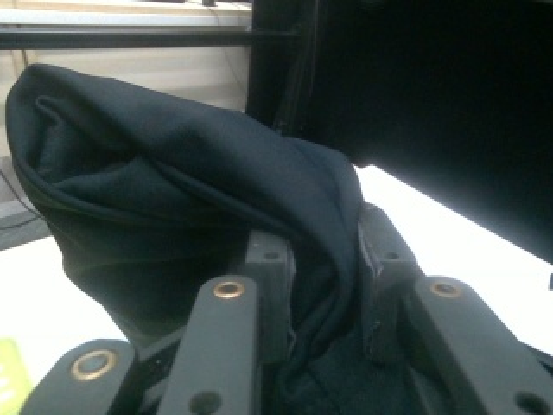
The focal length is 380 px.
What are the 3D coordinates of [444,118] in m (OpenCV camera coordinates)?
(0.532, -0.281, 1.175)

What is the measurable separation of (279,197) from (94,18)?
1.371 m

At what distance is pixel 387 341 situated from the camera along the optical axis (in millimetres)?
80

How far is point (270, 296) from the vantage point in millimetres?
80

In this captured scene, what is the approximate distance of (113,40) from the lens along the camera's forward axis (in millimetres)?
1068

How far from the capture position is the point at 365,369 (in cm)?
8.5

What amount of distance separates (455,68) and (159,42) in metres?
0.903

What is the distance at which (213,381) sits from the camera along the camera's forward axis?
2.00 inches

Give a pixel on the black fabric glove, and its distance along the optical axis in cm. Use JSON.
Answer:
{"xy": [173, 199], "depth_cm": 9.6}

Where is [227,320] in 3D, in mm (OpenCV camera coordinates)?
(-8, 19, 63)

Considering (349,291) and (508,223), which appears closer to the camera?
(349,291)

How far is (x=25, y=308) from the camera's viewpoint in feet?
1.182

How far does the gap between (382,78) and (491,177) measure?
1.619 ft

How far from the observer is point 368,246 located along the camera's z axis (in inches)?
3.32

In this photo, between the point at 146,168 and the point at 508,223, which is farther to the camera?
the point at 508,223

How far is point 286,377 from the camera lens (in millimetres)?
86

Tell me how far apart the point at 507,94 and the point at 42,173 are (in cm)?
121.2

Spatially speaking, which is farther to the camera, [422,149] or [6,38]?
[422,149]
